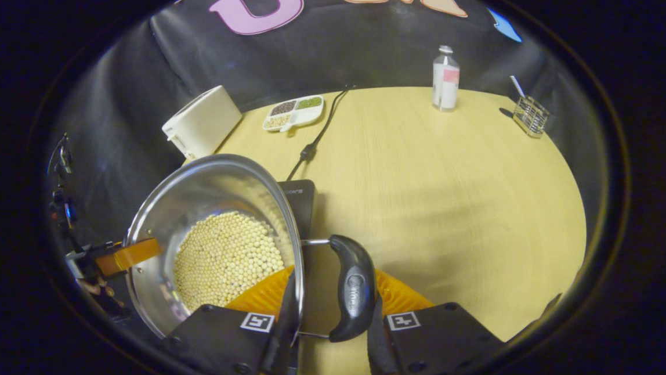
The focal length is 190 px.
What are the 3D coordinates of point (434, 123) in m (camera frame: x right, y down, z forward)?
(0.215, -0.154, 0.328)

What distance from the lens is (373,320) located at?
6.5 cm

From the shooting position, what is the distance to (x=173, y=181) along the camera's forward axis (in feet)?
0.564

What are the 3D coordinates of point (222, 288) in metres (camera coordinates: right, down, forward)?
(-0.115, 0.119, 0.141)

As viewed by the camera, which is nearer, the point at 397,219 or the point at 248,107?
the point at 397,219

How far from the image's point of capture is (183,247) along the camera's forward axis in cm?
17.7

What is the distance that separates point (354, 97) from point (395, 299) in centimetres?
50.1

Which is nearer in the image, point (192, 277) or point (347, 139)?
point (192, 277)

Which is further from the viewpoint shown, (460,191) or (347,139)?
(347,139)

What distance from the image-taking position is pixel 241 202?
7.59 inches

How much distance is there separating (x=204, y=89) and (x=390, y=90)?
610 mm

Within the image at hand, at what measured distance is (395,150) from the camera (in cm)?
29.7

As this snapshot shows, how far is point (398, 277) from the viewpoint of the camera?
0.572ft

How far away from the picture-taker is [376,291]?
0.088 m

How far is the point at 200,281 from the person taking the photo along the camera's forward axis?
0.146 meters

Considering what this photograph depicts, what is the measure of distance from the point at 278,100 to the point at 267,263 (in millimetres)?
551

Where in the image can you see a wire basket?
(529, 115)

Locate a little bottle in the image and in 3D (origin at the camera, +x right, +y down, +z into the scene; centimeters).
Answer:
[445,79], at (23.7, -25.7, 27.0)

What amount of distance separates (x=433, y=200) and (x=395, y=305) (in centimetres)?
19.0
